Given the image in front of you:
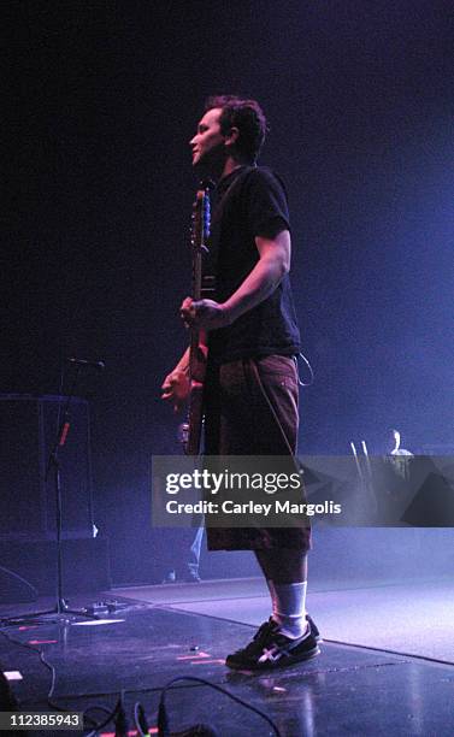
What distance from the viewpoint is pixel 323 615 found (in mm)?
4594

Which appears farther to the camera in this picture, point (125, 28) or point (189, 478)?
point (189, 478)

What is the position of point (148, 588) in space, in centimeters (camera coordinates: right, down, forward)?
(-72, 202, 784)

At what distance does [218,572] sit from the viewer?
8711 mm

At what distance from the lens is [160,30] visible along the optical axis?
6.78 meters

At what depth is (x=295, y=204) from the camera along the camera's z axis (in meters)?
8.77

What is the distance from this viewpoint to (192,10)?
6703 millimetres

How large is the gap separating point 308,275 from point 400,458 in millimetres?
2198

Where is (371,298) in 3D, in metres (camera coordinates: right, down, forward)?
(1.65, -0.81, 9.76)

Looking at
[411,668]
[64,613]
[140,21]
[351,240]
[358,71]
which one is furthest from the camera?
[351,240]

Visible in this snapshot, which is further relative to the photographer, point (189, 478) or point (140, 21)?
point (189, 478)

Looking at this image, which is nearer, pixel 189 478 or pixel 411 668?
pixel 411 668

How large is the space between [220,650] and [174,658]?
0.20 m

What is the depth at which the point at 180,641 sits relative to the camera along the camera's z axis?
3381mm

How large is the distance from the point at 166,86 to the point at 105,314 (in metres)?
2.23

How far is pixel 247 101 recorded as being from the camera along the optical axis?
299 centimetres

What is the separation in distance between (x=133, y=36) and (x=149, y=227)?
193cm

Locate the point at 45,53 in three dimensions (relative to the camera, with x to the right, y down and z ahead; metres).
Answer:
(-1.43, -2.47, 6.69)

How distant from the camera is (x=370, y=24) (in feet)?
24.2

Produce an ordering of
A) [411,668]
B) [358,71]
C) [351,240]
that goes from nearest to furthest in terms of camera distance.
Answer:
[411,668], [358,71], [351,240]

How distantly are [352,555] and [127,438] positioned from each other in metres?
2.86

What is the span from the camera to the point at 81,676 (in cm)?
266

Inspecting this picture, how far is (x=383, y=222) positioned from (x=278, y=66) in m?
2.36
